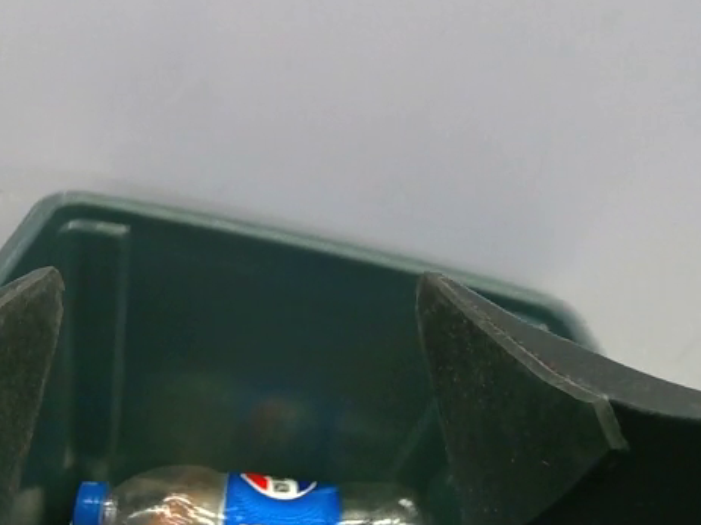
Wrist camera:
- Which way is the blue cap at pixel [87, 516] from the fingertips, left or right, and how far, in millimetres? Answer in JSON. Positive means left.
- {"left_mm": 101}
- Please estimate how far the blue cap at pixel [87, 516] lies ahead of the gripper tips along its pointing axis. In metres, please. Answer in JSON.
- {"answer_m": 0.005}
